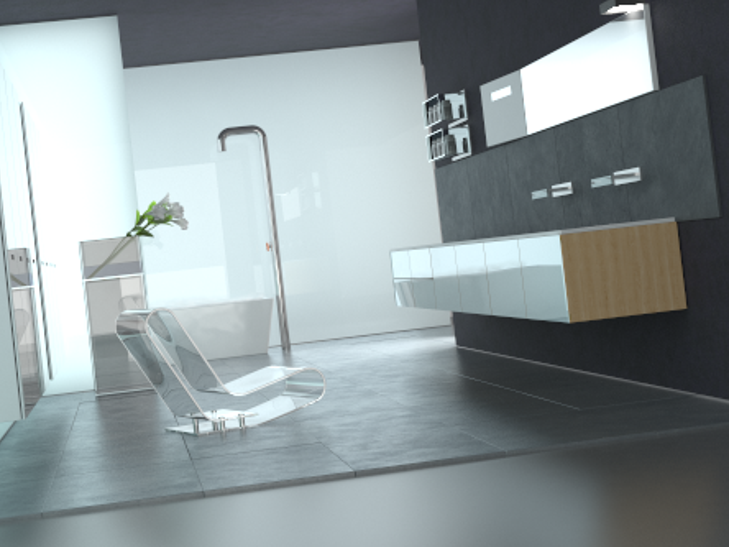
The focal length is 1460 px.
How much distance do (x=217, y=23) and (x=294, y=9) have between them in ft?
3.12

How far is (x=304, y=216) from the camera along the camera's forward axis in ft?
61.9

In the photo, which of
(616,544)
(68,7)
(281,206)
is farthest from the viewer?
(281,206)

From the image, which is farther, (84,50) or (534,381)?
(84,50)

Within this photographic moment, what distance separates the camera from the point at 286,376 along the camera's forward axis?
9.94 m

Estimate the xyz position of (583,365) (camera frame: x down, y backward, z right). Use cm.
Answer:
(69, -1108, 165)

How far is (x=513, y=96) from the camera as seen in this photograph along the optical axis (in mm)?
11868

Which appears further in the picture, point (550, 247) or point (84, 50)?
point (84, 50)

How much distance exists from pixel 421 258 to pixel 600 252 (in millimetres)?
4120

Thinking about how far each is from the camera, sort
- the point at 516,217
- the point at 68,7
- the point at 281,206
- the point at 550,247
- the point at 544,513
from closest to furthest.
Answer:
the point at 544,513 → the point at 550,247 → the point at 516,217 → the point at 68,7 → the point at 281,206

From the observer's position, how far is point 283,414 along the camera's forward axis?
992 cm

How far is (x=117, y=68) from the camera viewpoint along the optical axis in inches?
579

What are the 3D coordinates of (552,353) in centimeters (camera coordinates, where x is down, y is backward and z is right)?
(65, -1185, 151)

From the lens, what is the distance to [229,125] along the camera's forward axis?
737 inches

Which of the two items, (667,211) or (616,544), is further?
(667,211)

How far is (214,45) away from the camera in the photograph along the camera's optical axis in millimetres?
17547

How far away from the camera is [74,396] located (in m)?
14.2

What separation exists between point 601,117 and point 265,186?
8581mm

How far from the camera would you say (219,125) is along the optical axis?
61.4 feet

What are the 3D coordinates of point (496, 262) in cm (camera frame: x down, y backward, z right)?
(-8, -1030, 93)

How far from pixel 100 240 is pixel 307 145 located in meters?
5.48

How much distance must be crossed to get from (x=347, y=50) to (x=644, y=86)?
33.6ft

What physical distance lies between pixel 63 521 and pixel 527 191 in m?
6.03
